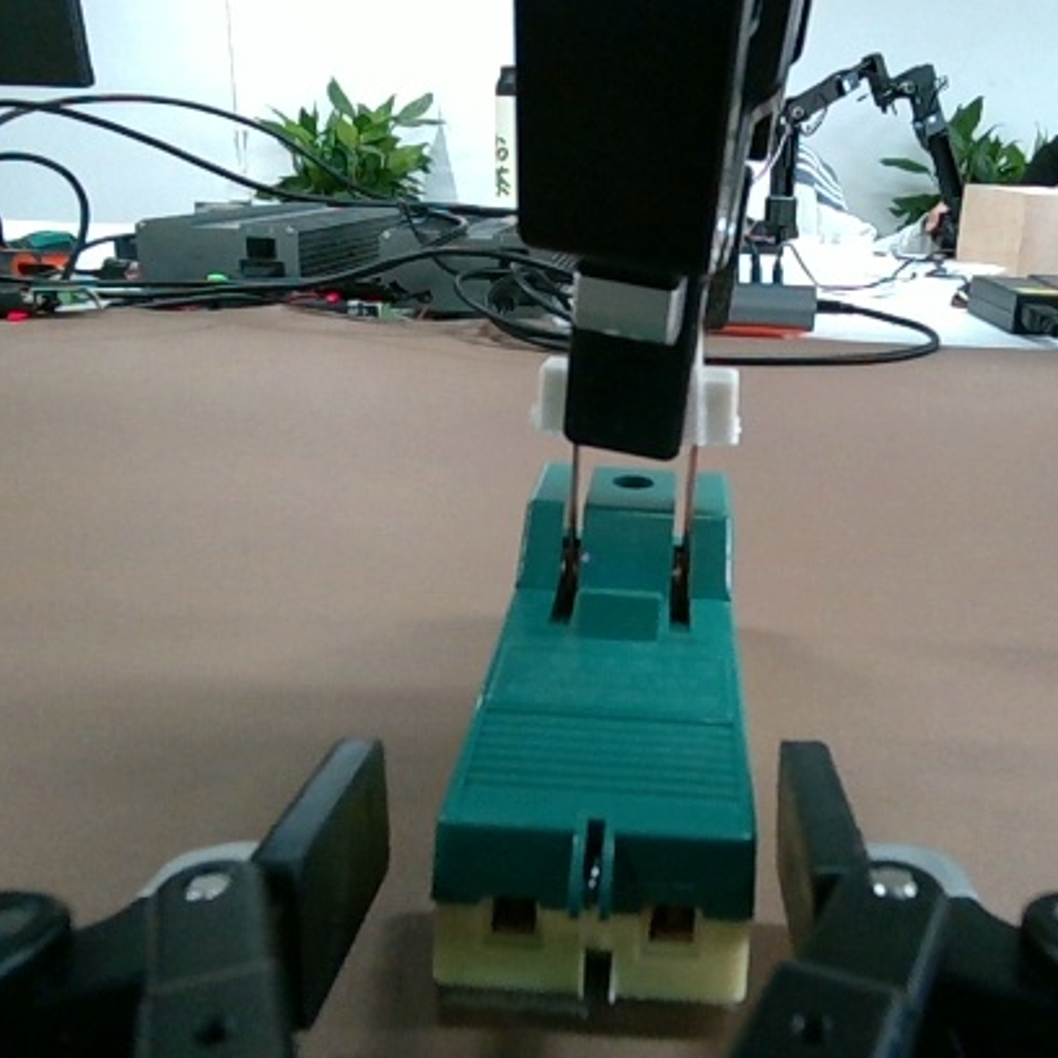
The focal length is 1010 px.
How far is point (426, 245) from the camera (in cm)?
68.6
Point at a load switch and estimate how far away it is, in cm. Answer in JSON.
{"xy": [605, 693], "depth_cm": 16.3}
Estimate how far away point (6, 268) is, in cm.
71.4
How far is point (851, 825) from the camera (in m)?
0.129
